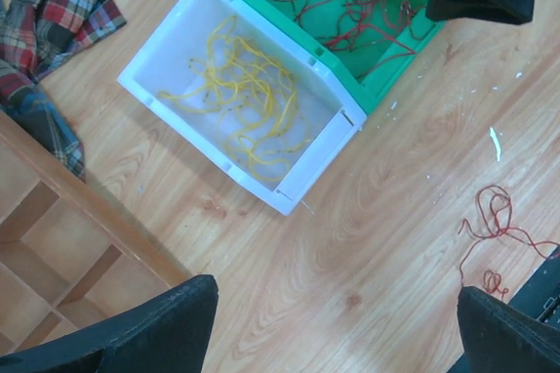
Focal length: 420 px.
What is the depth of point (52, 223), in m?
0.418
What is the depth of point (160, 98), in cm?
39.4
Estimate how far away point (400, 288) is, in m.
0.417
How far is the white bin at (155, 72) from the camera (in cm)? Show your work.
Physical span ≈ 18.4 cm
Opposite edges: (161, 24), (328, 163)
Span in pixels = √((328 − 161)² + (163 − 24)²) = 217 px
Distance = focal length × physical span ÷ span in pixels = 420 × 18.4 ÷ 217 = 35.6 cm
